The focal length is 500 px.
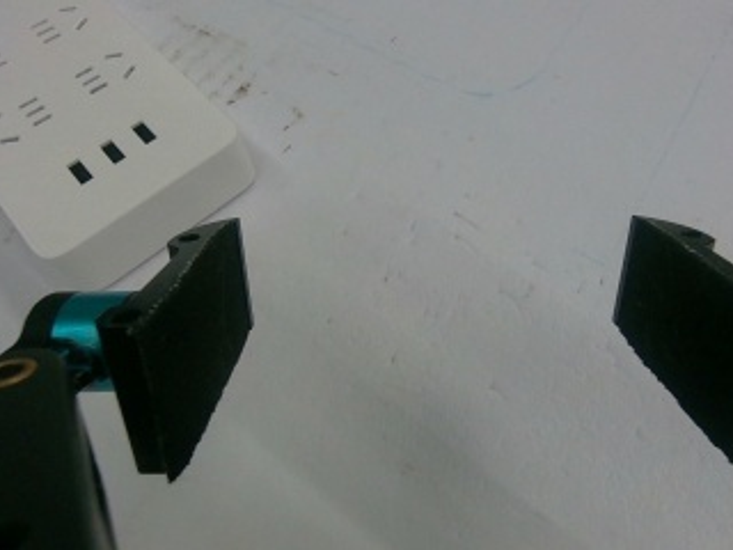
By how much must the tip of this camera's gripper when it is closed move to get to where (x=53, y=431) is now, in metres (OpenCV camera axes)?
(-0.050, 0.011, -0.054)

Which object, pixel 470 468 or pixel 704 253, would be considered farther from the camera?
pixel 470 468

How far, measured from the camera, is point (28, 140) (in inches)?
8.00

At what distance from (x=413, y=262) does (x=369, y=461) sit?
3.09 inches

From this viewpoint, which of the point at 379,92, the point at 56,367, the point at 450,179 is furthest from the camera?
the point at 379,92

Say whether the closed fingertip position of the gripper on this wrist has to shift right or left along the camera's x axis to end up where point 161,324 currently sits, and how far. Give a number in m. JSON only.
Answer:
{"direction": "left", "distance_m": 0.046}

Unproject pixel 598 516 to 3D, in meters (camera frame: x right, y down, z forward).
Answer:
(0.076, 0.079, 0.158)

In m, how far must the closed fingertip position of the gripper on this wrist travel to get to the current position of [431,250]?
0.096

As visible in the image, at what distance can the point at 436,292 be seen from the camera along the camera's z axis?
7.75 inches

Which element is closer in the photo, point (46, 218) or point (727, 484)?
point (727, 484)

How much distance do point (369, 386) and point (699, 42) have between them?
0.821 feet

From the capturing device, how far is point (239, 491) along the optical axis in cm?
16.9

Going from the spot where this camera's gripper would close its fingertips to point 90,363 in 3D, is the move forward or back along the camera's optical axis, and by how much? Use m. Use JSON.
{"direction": "back", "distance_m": 0.030}

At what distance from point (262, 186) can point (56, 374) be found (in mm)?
165

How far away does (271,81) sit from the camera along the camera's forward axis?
0.253 m

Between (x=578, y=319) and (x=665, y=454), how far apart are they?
54 millimetres

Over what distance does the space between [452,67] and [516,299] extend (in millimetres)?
130

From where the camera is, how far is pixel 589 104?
23.6 centimetres

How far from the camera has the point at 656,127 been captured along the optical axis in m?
0.228

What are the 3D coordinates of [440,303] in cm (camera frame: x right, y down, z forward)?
(2.9, 1.1, 19.5)

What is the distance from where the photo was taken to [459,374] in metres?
0.182

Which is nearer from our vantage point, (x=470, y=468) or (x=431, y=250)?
(x=470, y=468)

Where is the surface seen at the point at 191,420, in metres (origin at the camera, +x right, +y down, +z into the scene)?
(-0.029, 0.025, 0.085)

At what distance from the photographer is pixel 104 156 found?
0.647 ft

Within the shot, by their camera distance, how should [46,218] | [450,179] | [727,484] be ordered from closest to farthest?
[727,484]
[46,218]
[450,179]

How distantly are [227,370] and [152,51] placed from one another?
180mm

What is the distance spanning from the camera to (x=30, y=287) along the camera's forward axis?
0.208 meters
